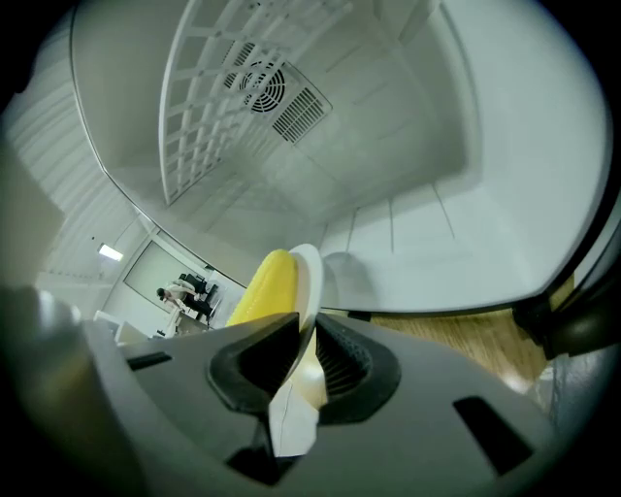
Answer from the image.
closer: the corn at pixel column 263, row 286 or the spot at pixel column 367, row 208:
corn at pixel column 263, row 286
measured distance the spot at pixel column 313, row 141 to the spot at pixel column 367, row 208 (centimeters):
14.0
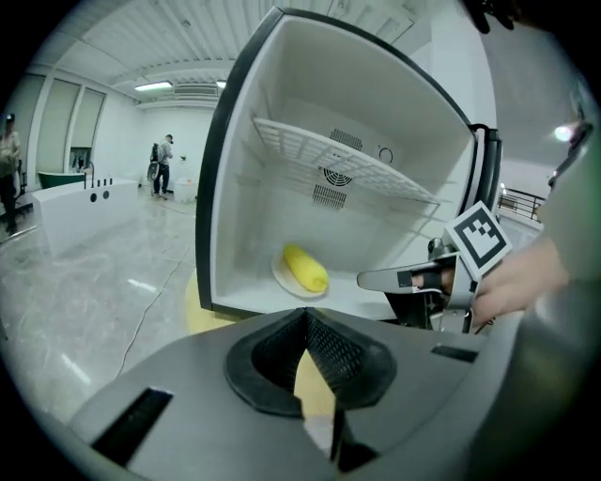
closer: the spot at pixel column 192, row 186 or the spot at pixel column 347, row 169:
spot at pixel column 347, row 169
measured distance the spot at pixel column 251, row 150 to the spot at pixel column 312, row 295 (centimeters):
26.2
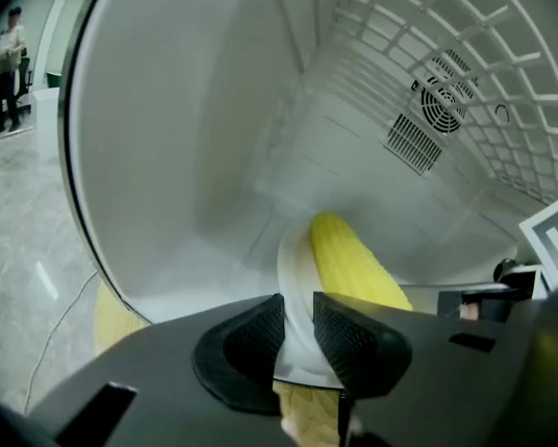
closer: the spot at pixel column 368, row 221 or the spot at pixel column 206, row 316:
spot at pixel column 206, row 316
measured distance the spot at pixel column 267, row 238 to the spot at pixel column 416, row 133 (centimeters):
23.7
